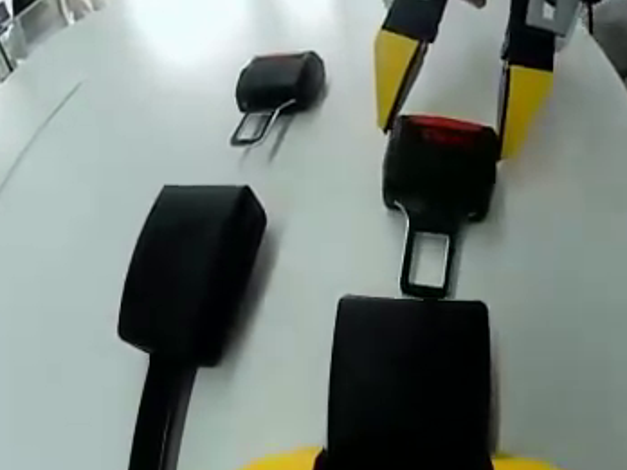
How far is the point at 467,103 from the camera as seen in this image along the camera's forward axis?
0.218 metres

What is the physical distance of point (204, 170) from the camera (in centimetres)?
21.8

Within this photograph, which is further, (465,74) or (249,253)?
(465,74)

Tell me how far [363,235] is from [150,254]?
0.094 meters

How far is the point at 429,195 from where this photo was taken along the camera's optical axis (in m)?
0.157

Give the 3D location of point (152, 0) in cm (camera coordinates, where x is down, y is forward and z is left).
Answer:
(-38.3, 50.8, 28.7)

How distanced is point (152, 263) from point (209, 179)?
76 millimetres

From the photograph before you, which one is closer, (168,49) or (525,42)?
(525,42)

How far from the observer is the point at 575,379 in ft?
0.381

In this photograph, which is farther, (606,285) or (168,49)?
(168,49)

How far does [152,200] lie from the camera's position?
21.2cm

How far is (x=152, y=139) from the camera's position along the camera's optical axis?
0.249m

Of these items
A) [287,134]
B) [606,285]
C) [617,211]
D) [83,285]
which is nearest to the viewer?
[606,285]

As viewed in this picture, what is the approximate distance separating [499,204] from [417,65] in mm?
80

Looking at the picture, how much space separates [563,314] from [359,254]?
0.093 meters

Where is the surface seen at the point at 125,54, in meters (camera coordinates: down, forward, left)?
(-0.207, 0.372, 0.228)

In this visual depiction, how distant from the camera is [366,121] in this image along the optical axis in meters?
0.218

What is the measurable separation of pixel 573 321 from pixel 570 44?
282 millimetres

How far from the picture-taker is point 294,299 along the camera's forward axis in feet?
0.523

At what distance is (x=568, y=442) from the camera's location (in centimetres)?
10.3

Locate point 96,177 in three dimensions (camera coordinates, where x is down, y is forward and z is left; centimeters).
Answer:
(-4.3, 24.0, 15.7)

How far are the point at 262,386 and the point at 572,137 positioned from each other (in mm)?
219

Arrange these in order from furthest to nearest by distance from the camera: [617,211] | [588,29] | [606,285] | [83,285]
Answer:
1. [588,29]
2. [83,285]
3. [617,211]
4. [606,285]
